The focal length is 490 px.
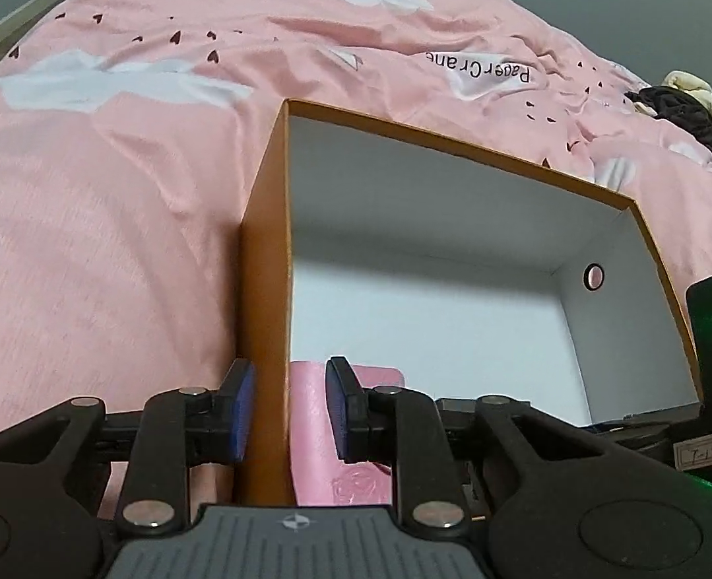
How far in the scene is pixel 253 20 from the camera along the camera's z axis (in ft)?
1.680

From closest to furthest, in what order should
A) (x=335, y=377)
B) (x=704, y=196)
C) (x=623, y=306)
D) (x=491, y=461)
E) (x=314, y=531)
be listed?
(x=314, y=531), (x=491, y=461), (x=335, y=377), (x=623, y=306), (x=704, y=196)

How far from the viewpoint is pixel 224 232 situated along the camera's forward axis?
0.279 m

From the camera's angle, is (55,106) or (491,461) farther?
(55,106)

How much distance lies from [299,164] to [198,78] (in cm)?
15.1

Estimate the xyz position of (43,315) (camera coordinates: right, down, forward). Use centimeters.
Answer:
(-10.6, 1.1, 14.6)

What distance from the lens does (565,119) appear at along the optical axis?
22.71 inches

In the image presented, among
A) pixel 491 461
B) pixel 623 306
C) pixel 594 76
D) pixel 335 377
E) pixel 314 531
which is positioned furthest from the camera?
pixel 594 76

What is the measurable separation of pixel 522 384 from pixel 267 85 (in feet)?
1.094

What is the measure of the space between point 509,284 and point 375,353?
0.495 feet

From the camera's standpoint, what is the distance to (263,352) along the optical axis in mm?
196

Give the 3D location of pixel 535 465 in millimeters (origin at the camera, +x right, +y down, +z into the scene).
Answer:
(29, 29, 73)

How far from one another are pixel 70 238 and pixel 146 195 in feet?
0.208

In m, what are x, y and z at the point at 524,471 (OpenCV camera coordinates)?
(0.027, 0.029, 0.072)

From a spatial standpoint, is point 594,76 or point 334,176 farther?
point 594,76

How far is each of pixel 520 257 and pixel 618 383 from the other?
0.139 meters

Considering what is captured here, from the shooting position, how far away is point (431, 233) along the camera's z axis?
37.3 cm

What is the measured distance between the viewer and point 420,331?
351mm

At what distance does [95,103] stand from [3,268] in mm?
173

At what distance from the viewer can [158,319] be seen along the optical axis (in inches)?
7.48

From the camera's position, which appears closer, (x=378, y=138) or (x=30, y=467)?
(x=30, y=467)

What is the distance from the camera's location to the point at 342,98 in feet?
1.479

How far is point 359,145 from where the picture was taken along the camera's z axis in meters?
0.283
